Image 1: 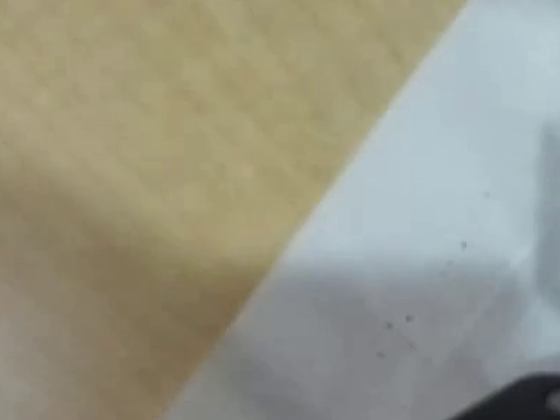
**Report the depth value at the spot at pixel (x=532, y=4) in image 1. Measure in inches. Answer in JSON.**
{"result_in": 6.1}

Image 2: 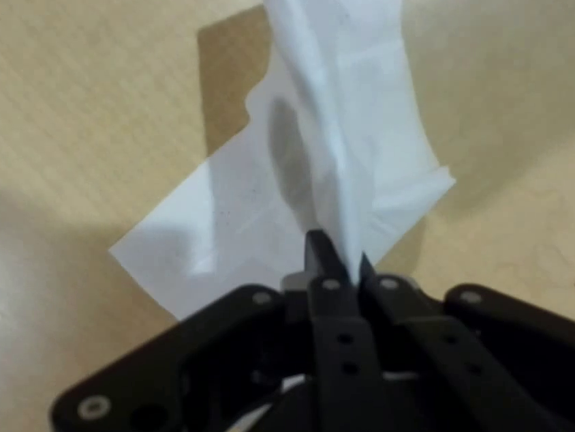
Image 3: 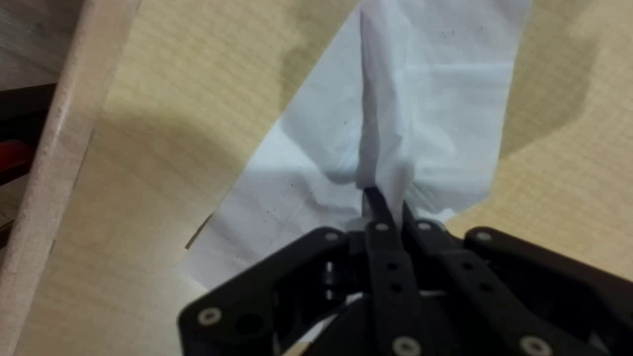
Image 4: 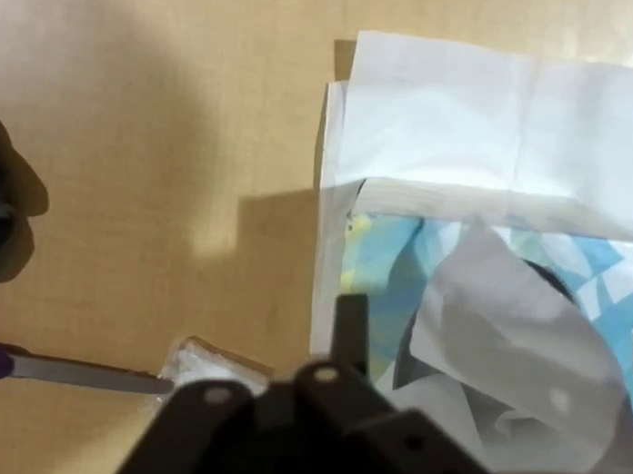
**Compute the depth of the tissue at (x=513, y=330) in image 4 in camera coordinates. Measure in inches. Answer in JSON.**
{"result_in": 7.1}

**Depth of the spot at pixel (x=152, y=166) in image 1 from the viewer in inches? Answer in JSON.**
{"result_in": 6.5}

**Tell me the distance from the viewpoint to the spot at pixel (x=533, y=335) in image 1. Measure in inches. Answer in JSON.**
{"result_in": 6.4}

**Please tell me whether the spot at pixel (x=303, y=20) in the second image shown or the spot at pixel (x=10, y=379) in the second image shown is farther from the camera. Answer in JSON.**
{"result": "spot at pixel (x=10, y=379) in the second image shown"}

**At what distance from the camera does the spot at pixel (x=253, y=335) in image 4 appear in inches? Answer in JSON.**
{"result_in": 14.6}

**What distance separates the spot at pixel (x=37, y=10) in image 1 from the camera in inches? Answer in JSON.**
{"result_in": 6.4}

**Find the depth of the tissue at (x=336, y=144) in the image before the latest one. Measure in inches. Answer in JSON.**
{"result_in": 6.3}

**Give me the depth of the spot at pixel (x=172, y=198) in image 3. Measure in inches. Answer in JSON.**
{"result_in": 6.5}

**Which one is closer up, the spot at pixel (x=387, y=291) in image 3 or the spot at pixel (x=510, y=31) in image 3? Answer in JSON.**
{"result": "spot at pixel (x=387, y=291) in image 3"}

